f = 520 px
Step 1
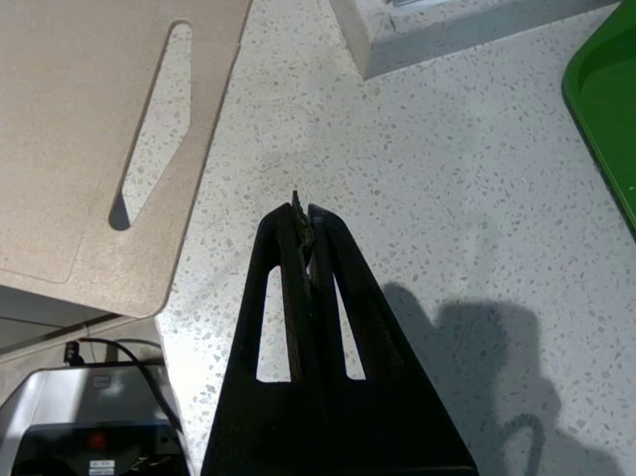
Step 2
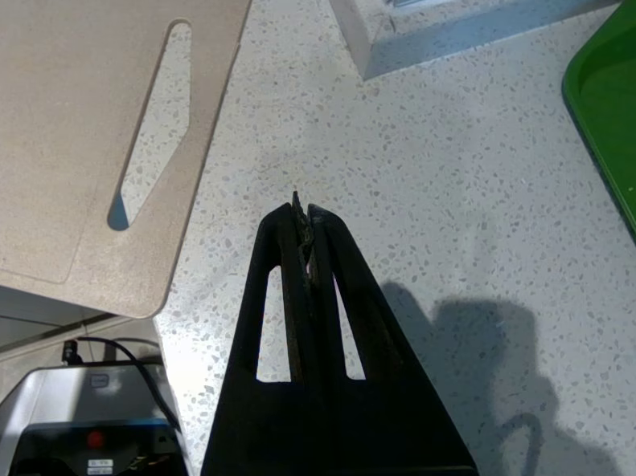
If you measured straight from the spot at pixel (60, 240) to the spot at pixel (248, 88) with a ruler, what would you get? 144 mm
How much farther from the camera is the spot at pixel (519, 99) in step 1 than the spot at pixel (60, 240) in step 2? 55 mm
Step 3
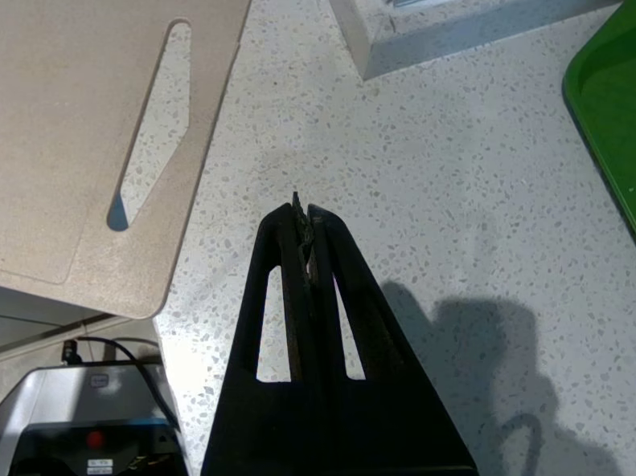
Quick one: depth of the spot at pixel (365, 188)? 308 mm
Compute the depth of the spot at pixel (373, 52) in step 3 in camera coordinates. 299 mm
